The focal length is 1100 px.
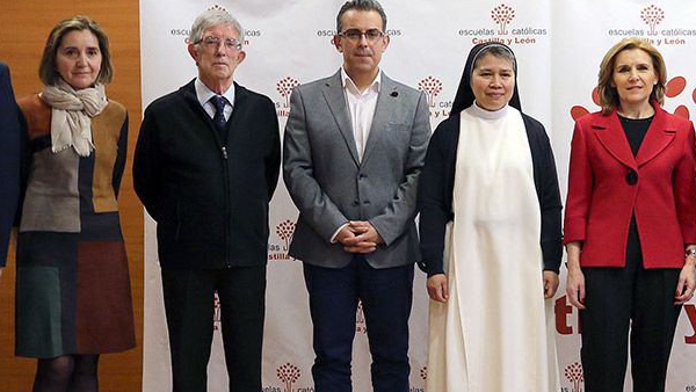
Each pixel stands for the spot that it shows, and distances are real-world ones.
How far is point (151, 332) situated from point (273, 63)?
4.38 feet

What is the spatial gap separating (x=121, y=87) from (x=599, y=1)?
2641 millimetres

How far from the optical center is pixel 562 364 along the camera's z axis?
4964 millimetres

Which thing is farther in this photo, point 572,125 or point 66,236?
point 572,125

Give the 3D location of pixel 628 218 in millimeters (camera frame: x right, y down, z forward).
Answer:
(1017, 81, 3930)

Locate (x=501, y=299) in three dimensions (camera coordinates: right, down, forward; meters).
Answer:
(0.57, 0.39, 4.06)

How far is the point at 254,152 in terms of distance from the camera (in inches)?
170

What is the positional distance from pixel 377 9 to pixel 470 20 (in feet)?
2.59

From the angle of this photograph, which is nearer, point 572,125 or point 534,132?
point 534,132

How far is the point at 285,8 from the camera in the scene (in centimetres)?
509

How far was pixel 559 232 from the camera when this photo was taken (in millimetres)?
4152

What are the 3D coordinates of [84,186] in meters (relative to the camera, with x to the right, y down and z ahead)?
(-0.90, -0.03, 3.92)

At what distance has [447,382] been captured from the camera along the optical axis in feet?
13.4

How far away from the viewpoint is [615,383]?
3983 millimetres

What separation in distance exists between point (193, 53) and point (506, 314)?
1.56m

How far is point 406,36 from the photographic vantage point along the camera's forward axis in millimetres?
5026

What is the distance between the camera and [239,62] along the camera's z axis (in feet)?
14.3

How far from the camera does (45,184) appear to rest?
153 inches

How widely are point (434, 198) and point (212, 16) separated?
108cm

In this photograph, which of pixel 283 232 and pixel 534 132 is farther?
pixel 283 232

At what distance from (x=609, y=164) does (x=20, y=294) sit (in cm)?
212
